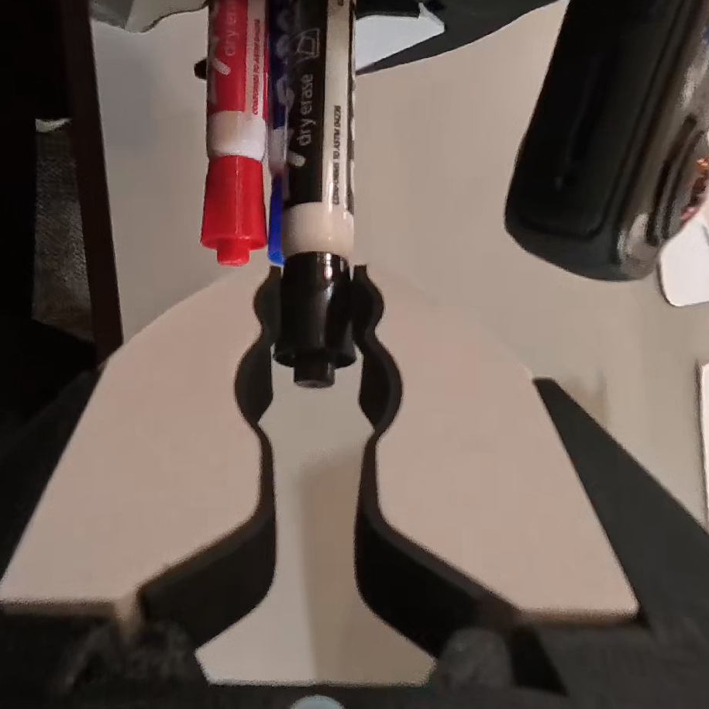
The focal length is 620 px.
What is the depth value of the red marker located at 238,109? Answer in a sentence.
The depth at the red marker located at 238,109 is 164 mm.
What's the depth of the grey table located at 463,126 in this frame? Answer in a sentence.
The distance between the lens and the grey table located at 463,126 is 367 mm.
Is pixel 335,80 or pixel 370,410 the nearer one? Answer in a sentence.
Looking at pixel 335,80 and pixel 370,410, the camera sits closer to pixel 370,410.
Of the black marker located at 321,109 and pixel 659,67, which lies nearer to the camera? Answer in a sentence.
Measured from the camera, the closer of the black marker located at 321,109 and pixel 659,67 is pixel 659,67.
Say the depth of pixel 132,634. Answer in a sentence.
Seen from the camera, pixel 132,634 lies at a depth of 64 mm.
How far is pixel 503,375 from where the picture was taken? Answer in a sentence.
Seen from the camera, pixel 503,375 lies at a depth of 99 mm.
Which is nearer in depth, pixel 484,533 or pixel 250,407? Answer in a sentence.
Out of pixel 484,533 and pixel 250,407, closest to the camera is pixel 484,533.
